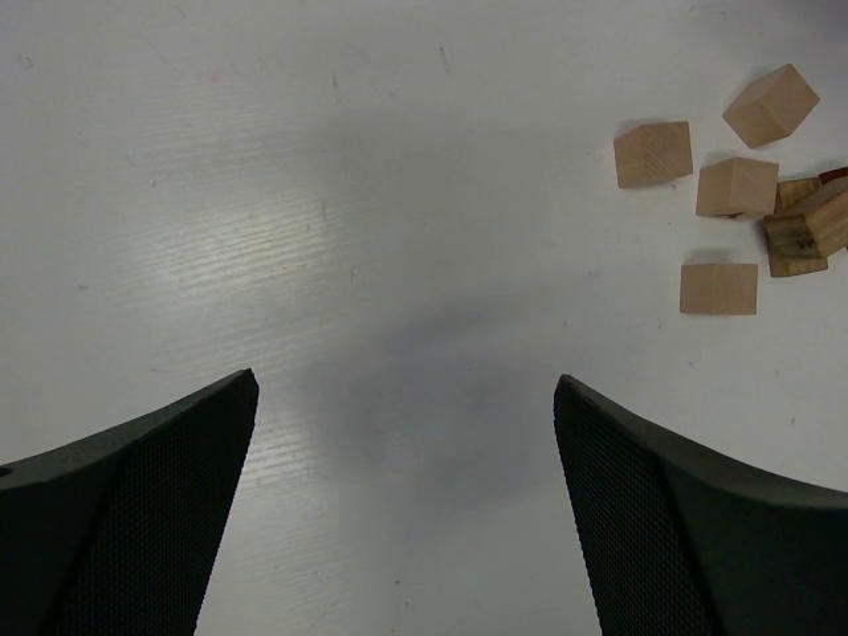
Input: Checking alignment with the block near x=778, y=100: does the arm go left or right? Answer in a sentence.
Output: To center on the block near x=778, y=100, the arm must translate right.
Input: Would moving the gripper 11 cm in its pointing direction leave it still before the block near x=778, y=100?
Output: Yep.
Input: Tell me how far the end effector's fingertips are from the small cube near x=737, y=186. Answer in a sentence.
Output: Measured from the fingertips, the small cube near x=737, y=186 is 25.9 cm away.
